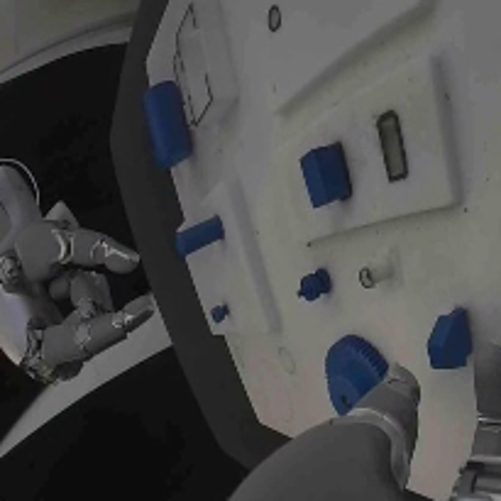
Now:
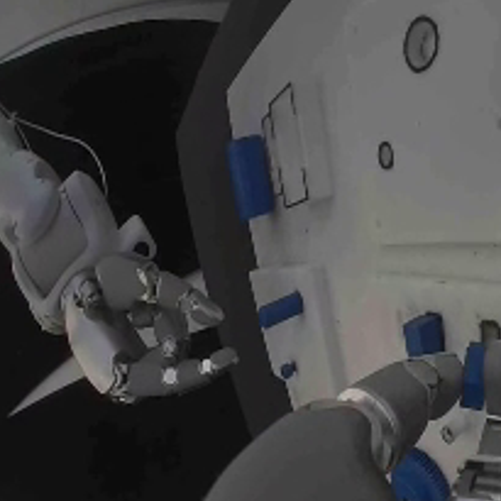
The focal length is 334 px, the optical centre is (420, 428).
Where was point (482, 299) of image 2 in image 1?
[375, 97]
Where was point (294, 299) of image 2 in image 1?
[213, 223]
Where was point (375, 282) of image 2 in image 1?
[278, 152]
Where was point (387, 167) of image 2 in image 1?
[276, 28]
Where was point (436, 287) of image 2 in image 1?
[331, 115]
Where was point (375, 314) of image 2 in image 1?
[283, 188]
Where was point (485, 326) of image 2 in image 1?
[379, 123]
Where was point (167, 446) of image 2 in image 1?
[138, 473]
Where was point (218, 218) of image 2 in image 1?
[150, 199]
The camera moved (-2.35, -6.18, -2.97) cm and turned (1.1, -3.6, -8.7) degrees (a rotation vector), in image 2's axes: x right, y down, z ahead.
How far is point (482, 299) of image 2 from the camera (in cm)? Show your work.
Match in image 1: (375, 97)
Lens distortion: too large to triangulate
Estimated depth ~ 14.3 cm
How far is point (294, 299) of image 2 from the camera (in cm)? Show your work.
Match in image 1: (213, 223)
Lens distortion: too large to triangulate
Estimated depth ~ 25.2 cm
